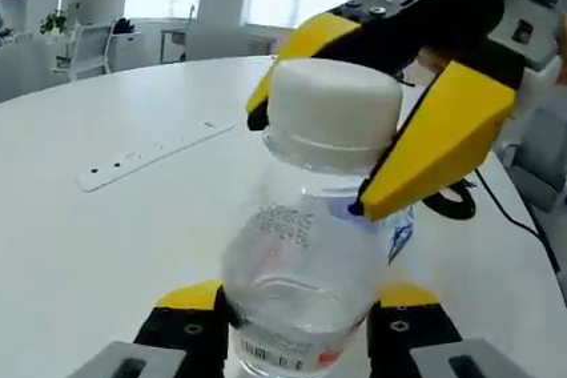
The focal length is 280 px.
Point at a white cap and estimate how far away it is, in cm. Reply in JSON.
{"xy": [334, 107], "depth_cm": 5.8}
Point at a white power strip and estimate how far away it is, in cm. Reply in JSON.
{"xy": [141, 152], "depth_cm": 35.4}
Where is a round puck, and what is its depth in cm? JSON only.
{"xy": [451, 202], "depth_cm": 34.9}
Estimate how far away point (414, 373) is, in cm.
4.8
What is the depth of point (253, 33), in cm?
265.9
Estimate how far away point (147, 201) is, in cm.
26.6
